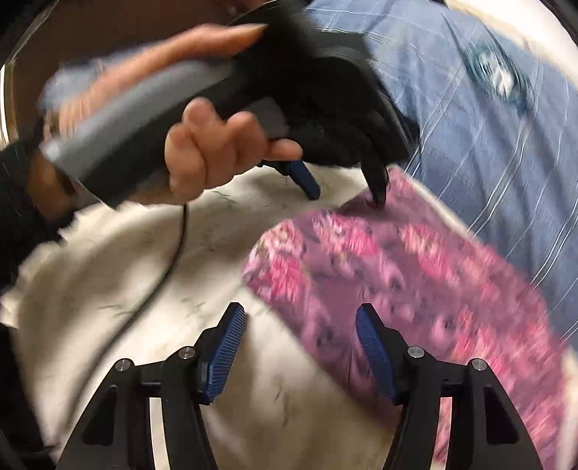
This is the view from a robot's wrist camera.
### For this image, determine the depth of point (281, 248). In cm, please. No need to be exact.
about 16 centimeters

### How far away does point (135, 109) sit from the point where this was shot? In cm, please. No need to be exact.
about 7 centimeters

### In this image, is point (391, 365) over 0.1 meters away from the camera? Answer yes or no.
no

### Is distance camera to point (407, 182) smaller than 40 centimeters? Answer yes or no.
yes

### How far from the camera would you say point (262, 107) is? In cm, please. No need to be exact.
about 11 centimeters

